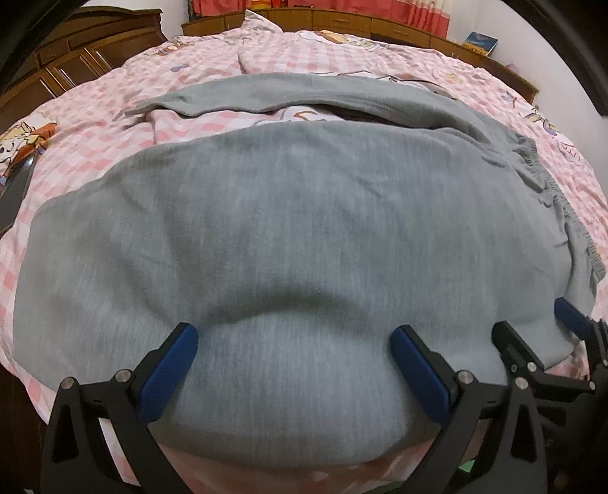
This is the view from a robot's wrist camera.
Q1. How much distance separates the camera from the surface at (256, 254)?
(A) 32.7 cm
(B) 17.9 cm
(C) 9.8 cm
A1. C

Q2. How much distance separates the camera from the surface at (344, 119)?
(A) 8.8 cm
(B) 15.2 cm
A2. B

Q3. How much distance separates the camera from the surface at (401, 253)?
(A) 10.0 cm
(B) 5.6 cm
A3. A

